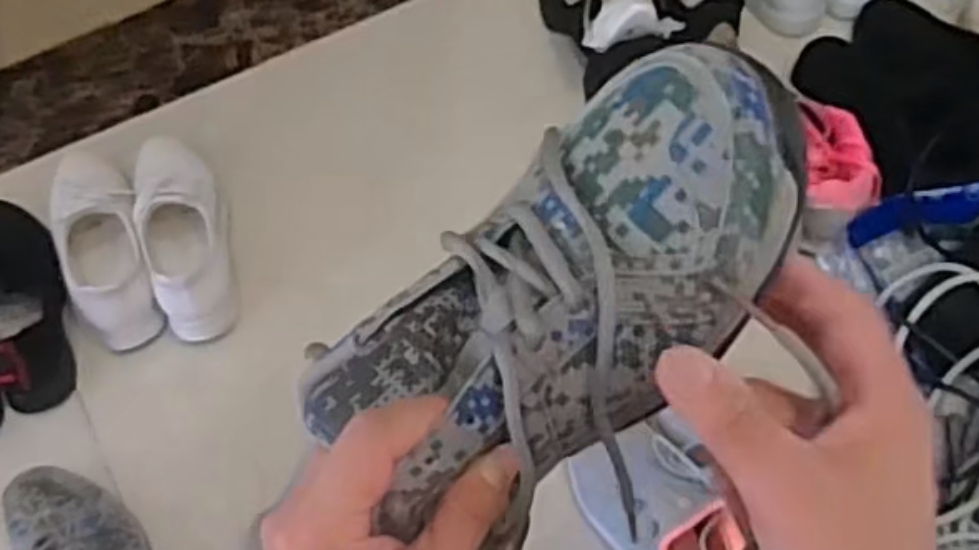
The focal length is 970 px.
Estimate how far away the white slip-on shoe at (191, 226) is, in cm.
102.5
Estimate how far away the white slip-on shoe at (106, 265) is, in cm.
103.0
